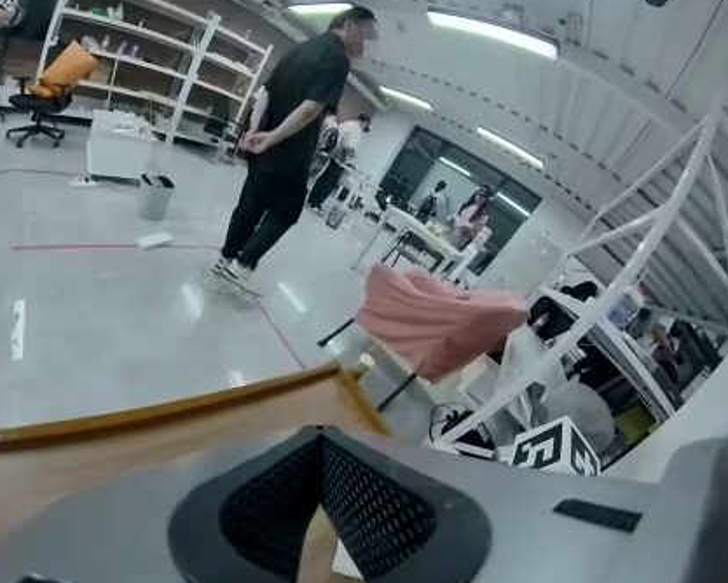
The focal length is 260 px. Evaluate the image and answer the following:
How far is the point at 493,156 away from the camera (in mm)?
4807

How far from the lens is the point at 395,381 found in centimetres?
159.7

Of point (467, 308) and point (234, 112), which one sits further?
point (234, 112)

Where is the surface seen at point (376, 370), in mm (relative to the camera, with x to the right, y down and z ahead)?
(81, 480, 1576)

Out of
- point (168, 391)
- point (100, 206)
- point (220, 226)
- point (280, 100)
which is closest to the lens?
point (168, 391)

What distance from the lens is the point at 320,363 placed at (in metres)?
1.349

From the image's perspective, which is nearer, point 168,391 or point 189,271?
point 168,391

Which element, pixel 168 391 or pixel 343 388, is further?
pixel 168 391

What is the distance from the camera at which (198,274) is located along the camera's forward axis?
1297 millimetres

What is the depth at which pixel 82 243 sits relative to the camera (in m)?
0.898

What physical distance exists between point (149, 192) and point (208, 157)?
2400 millimetres

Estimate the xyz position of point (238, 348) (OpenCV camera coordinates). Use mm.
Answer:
(-572, 265, 1107)

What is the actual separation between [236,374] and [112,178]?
6.459ft

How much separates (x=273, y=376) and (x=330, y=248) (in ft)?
6.265

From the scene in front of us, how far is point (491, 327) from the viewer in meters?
1.126

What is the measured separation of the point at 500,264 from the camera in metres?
4.459

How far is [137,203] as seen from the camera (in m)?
1.421

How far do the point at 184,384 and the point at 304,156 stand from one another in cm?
110.3

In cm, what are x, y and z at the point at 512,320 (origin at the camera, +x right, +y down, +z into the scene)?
(64.0, 12.0, 109.7)

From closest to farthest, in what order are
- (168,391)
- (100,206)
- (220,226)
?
1. (168,391)
2. (100,206)
3. (220,226)

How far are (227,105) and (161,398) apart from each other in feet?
13.364

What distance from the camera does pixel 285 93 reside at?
964mm

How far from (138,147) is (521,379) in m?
2.649
